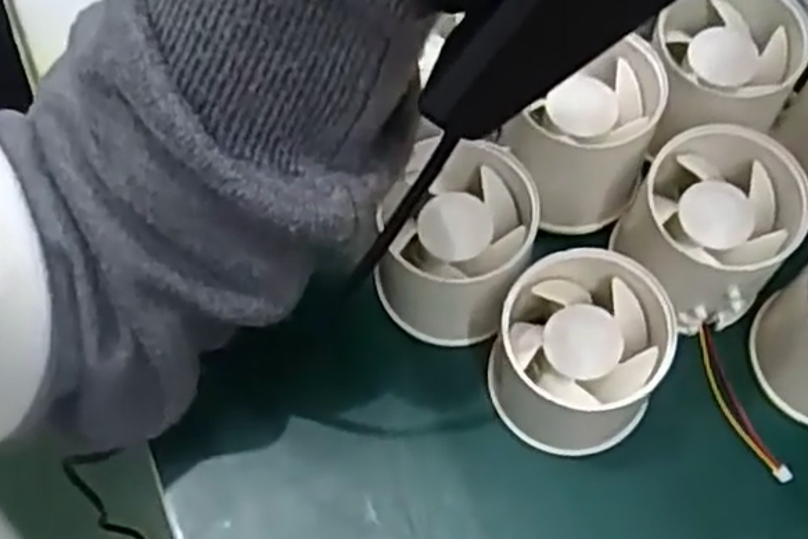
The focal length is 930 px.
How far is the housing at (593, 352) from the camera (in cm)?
29.8
